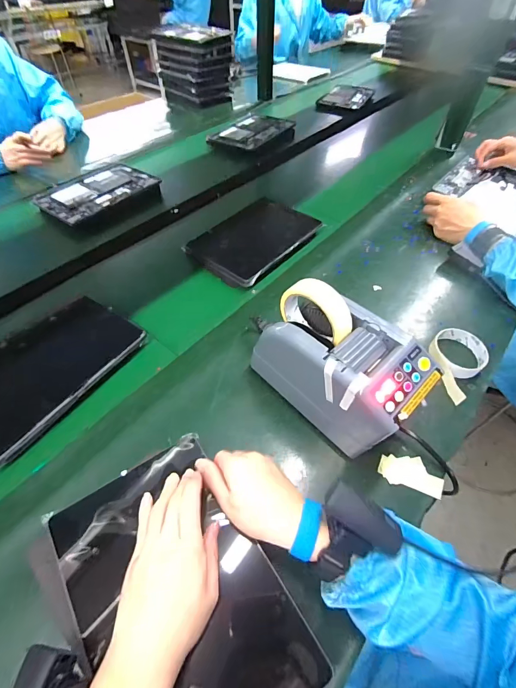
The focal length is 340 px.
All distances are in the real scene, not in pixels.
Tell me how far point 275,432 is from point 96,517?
0.23 m

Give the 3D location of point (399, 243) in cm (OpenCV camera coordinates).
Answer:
(31.0, -22.0, 74.4)

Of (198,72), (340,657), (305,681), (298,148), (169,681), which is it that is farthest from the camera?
(198,72)

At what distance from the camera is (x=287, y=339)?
0.41 metres

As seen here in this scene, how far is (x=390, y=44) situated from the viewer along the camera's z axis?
1726 millimetres

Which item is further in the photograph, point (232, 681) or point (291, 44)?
point (291, 44)

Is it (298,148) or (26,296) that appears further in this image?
(298,148)

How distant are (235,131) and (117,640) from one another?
1.19 meters

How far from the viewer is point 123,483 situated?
37.3cm

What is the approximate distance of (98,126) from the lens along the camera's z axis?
52.98 inches

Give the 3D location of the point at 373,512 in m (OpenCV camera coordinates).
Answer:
(0.102, 0.149, 0.301)

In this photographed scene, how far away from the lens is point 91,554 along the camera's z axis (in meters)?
0.33

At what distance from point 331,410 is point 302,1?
2328 millimetres

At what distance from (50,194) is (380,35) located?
1919 mm

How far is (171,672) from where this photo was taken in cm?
25.7

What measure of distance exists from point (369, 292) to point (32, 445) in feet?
1.94

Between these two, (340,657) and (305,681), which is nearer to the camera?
(305,681)

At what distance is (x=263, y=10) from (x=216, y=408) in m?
1.32

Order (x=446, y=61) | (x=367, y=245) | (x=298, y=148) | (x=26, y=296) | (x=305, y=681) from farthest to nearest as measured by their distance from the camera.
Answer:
(x=446, y=61) → (x=298, y=148) → (x=367, y=245) → (x=26, y=296) → (x=305, y=681)

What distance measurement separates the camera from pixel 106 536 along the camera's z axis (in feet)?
1.11

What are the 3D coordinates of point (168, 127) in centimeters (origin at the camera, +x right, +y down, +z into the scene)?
(-39.0, -94.5, 148.4)

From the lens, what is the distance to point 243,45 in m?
1.75

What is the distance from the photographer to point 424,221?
796mm
